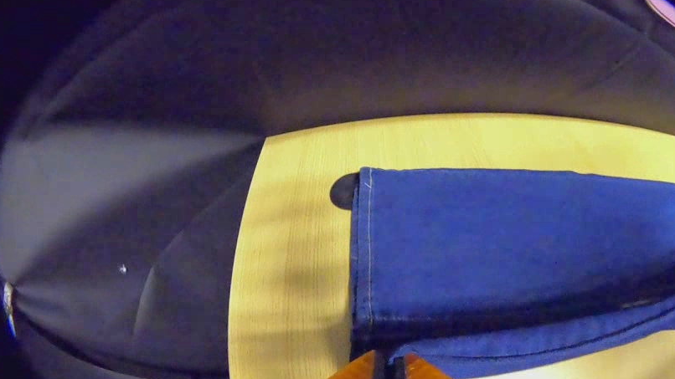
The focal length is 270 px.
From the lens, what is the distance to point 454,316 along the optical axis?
0.528 ft

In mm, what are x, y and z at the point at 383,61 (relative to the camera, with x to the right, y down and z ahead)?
(38, -148, 240)

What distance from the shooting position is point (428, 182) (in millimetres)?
251

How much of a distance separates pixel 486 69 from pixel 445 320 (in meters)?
0.283

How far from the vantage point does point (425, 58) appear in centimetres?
23.2

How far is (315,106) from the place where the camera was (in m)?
0.306

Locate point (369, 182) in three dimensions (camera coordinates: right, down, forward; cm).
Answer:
(3.2, -0.8, 26.7)

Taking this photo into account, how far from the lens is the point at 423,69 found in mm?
246

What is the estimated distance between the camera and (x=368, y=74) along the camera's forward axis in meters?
0.257

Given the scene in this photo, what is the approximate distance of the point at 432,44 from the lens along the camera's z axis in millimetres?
213

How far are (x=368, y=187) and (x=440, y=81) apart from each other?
0.157 meters

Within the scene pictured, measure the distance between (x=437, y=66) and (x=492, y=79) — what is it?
69 mm

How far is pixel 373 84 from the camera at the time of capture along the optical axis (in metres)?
0.273

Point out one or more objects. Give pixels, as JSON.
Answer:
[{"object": "table", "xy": [291, 261]}, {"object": "jeans", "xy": [526, 244]}]

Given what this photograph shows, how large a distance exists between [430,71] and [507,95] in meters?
0.111
